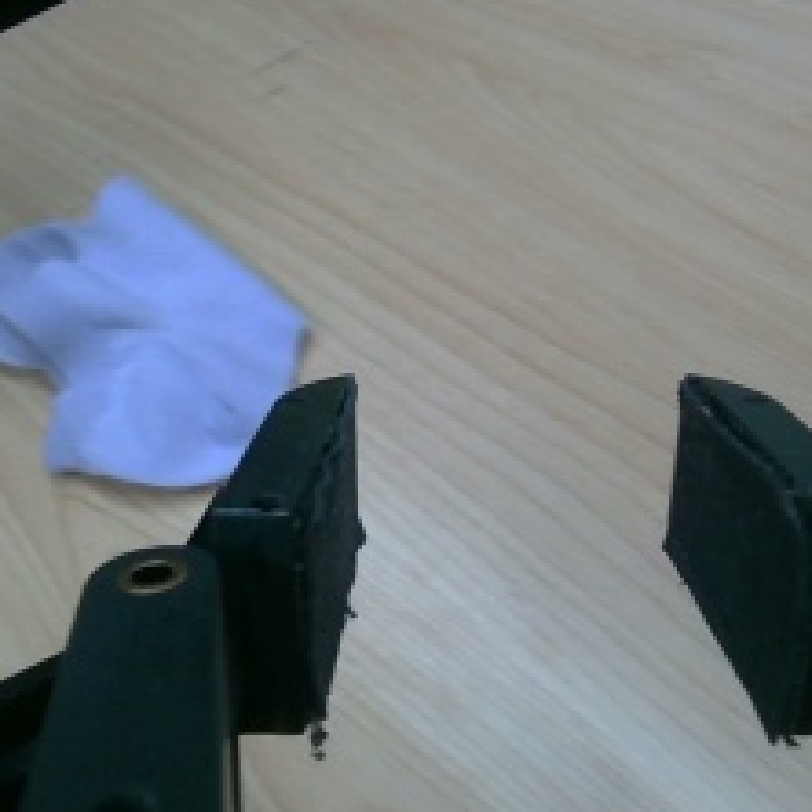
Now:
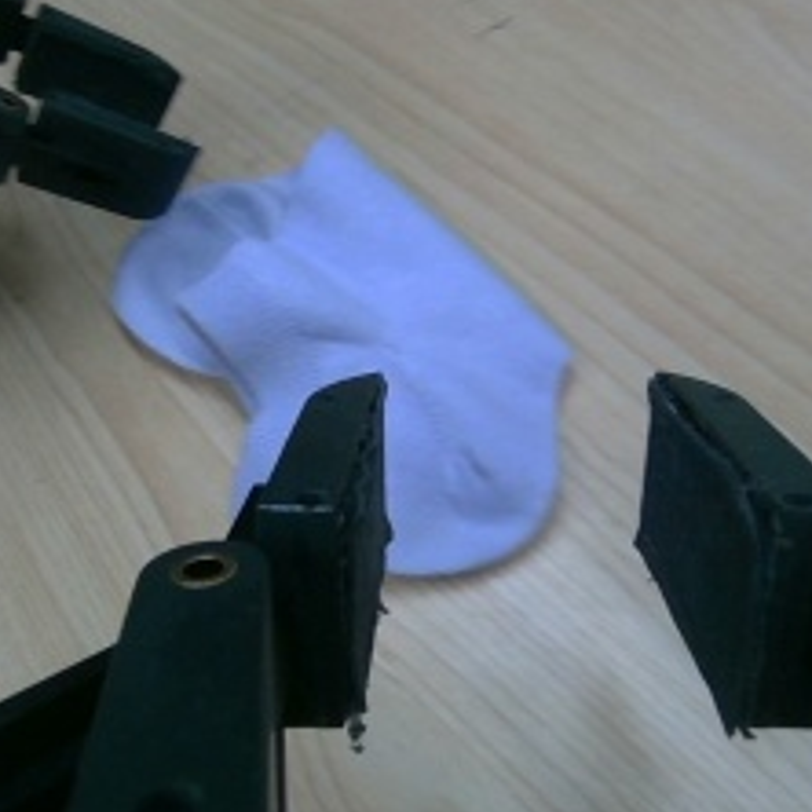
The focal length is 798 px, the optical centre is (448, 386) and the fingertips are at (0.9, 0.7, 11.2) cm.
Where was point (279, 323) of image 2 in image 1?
[76, 317]
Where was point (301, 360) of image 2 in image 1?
[97, 345]
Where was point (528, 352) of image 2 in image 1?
[271, 324]
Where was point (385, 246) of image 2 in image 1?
[163, 258]
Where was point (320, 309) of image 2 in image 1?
[109, 305]
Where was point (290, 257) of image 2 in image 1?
[87, 271]
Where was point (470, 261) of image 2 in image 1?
[232, 264]
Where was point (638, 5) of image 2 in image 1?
[386, 68]
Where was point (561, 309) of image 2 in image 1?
[306, 294]
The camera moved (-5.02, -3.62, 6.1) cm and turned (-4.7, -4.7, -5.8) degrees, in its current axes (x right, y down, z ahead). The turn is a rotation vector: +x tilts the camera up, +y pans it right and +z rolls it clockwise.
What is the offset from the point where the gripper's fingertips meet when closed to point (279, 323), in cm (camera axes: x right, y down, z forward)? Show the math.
Same point in image 1: (76, 317)
Lens distortion: small
Without the rotation = (76, 317) rotated by (4.7, 4.7, 5.8) degrees = (161, 221)
Shift in x = 161 − 279 = -118 px
Pixels from centre = 161 − 448 = -287 px
Depth = (focal length × move right − pixels from centre × move ahead) ÷ shift = (798 × (-5.02) − (-287) × 6.1) ÷ (-118) = (-4005.96 − (-1750.7)) ÷ (-118) = -2255.26 ÷ (-118) = 19.1 cm
Right of the camera = (x − centre x) × depth ÷ focal length = (279 − 448) × 19.1 ÷ 798 = -4.0 cm
Down from the camera = (y − centre y) × depth ÷ focal length = (323 − 386) × 19.1 ÷ 798 = -1.5 cm
Offset = (right, down, depth) − fingertips = (-4.0, -1.5, 19.1) − (0.9, 0.7, 11.2) = (-4.9, -2.2, 7.9) cm
Is that point where the fingertips would close? no
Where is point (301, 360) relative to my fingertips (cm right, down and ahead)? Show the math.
Same point in image 1: (97, 345)
Lens distortion: small
Without the rotation = (97, 345) rotated by (4.7, 4.7, 5.8) degrees = (179, 250)
Shift in x = 179 − 301 = -122 px
Pixels from centre = 179 − 448 = -269 px
Depth = (focal length × move right − pixels from centre × move ahead) ÷ shift = (798 × (-5.02) − (-269) × 6.1) ÷ (-122) = (-4005.96 − (-1640.9)) ÷ (-122) = -2365.06 ÷ (-122) = 19.4 cm
Right of the camera = (x − centre x) × depth ÷ focal length = (301 − 448) × 19.4 ÷ 798 = -3.6 cm
Down from the camera = (y − centre y) × depth ÷ focal length = (360 − 386) × 19.4 ÷ 798 = -0.6 cm
Offset = (right, down, depth) − fingertips = (-3.6, -0.6, 19.4) − (0.9, 0.7, 11.2) = (-4.5, -1.3, 8.2) cm
Is that point where the fingertips would close? no
